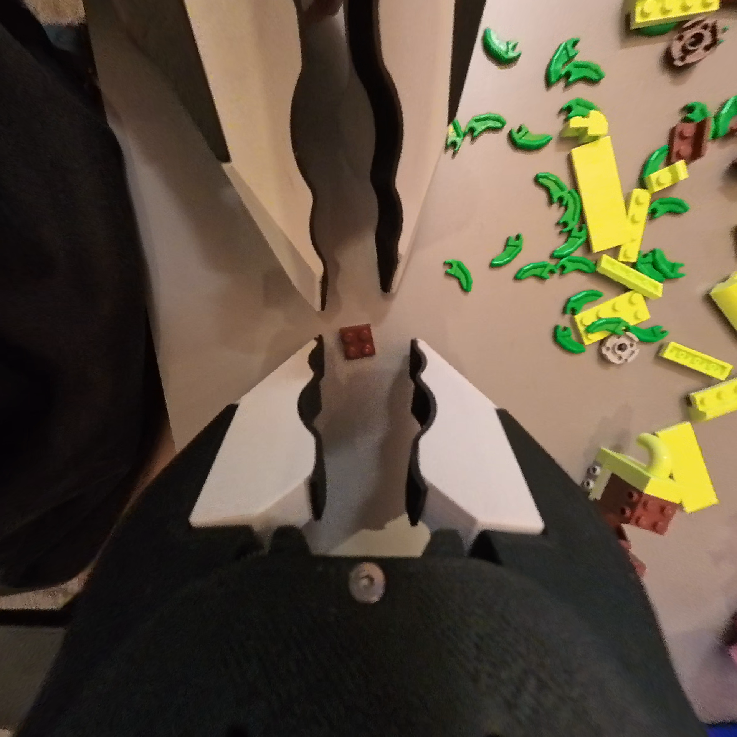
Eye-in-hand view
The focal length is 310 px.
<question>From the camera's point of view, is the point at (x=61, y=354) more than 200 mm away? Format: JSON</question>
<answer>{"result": false}</answer>
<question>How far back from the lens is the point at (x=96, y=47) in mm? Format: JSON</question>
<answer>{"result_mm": 148}</answer>
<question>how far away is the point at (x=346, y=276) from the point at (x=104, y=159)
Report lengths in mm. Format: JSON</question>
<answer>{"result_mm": 130}</answer>
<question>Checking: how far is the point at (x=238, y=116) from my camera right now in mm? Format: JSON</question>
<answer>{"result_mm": 81}</answer>
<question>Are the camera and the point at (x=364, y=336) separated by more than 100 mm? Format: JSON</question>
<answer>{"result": true}</answer>
